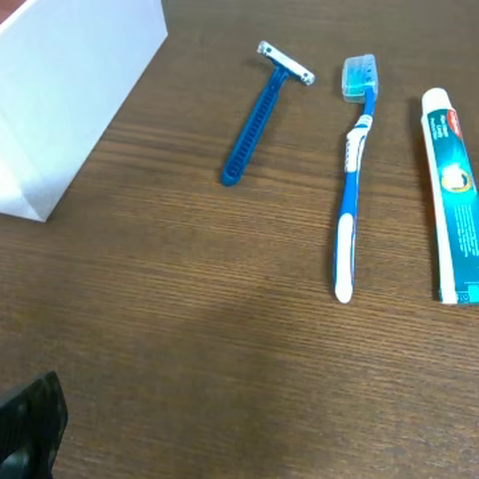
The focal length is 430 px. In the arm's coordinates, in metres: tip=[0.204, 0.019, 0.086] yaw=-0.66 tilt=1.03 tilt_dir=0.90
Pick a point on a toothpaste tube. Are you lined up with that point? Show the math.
Toothpaste tube: pixel (473, 280)
Where the gripper would land if lowered straight down: (270, 459)
Gap right in the picture ≈ 0.099 m
Gap up in the picture ≈ 0.078 m
Picture right, in the arm's axes = (cos(yaw), sin(yaw)) = (cos(-0.66), sin(-0.66)) = (0.790, -0.613)
Picture up, in the arm's axes = (-sin(yaw), cos(yaw)) = (0.613, 0.790)
Move = gap right × picture right + gap up × picture up = 0.099 × (0.790, -0.613) + 0.078 × (0.613, 0.790) = (0.126, 0.001) m
New position = tip + move = (0.204, 0.019) + (0.126, 0.001) = (0.330, 0.020) m
Length of the move = √(0.126² + 0.001²) = 0.126 m
Lined up (within 0.02 m)? 0.126 ≥ 0.02, so no
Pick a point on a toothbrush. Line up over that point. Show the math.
Toothbrush: pixel (361, 65)
Where the gripper would land if lowered straight down: (270, 459)
Gap right in the picture ≈ 0.062 m
Gap up in the picture ≈ 0.245 m
Picture right, in the arm's axes = (cos(yaw), sin(yaw)) = (cos(-0.66), sin(-0.66)) = (0.790, -0.613)
Picture up, in the arm's axes = (-sin(yaw), cos(yaw)) = (0.613, 0.790)
Move = gap right × picture right + gap up × picture up = 0.062 × (0.790, -0.613) + 0.245 × (0.613, 0.790) = (0.199, 0.156) m
New position = tip + move = (0.204, 0.019) + (0.199, 0.156) = (0.403, 0.175) m
Length of the move = √(0.199² + 0.156²) = 0.253 m
Lined up already (within 0.02 m)? 0.253 ≥ 0.02, so no
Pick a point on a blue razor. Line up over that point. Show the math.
Blue razor: pixel (286, 67)
Where the gripper would land if lowered straight down: (270, 459)
Gap right in the picture ≈ 0.009 m
Gap up in the picture ≈ 0.241 m
Picture right, in the arm's axes = (cos(yaw), sin(yaw)) = (cos(-0.66), sin(-0.66)) = (0.790, -0.613)
Picture up, in the arm's axes = (-sin(yaw), cos(yaw)) = (0.613, 0.790)
Move = gap right × picture right + gap up × picture up = 0.009 × (0.790, -0.613) + 0.241 × (0.613, 0.790) = (0.155, 0.185) m
New position = tip + move = (0.204, 0.019) + (0.155, 0.185) = (0.359, 0.204) m
Length of the move = √(0.155² + 0.185²) = 0.241 m
Lined up already (within 0.02 m)? 0.241 ≥ 0.02, so no
